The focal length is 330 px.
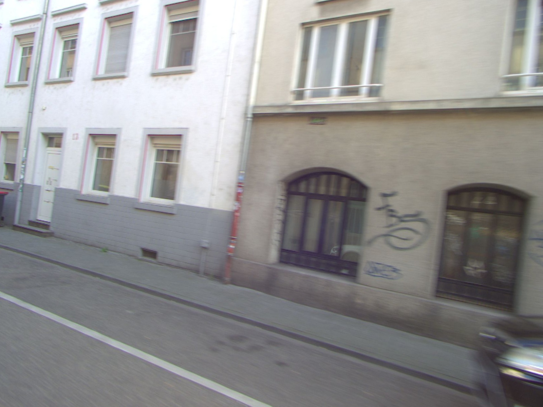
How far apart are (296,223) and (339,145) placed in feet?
5.69

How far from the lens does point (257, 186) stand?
6.78 metres

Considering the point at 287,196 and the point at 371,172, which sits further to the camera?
the point at 287,196

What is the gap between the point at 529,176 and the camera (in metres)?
4.88

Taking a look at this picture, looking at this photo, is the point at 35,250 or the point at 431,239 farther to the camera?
the point at 35,250

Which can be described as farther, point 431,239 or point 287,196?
point 287,196

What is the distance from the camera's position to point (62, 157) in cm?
939

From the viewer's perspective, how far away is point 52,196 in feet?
32.2

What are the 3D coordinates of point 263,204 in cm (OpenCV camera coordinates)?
(-16, 1, 667)

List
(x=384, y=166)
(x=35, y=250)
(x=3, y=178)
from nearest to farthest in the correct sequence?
1. (x=384, y=166)
2. (x=35, y=250)
3. (x=3, y=178)

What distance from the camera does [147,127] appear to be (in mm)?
8170

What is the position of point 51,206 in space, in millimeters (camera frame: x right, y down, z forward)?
(-6568, 75, 9785)

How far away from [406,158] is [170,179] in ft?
29.1

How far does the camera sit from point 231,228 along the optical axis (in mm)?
6856

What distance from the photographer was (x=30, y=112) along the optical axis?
10092mm

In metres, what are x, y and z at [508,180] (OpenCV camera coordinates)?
(3.43, -0.32, 4.98)

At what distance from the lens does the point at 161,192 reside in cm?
2272

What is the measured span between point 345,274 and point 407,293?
1164 millimetres

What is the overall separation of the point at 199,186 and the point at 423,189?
4.46 metres

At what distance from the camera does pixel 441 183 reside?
5360mm

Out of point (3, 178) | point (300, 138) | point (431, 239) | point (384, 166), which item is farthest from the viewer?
point (3, 178)

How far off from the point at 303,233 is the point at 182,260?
2797mm

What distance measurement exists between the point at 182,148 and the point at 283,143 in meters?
2.50
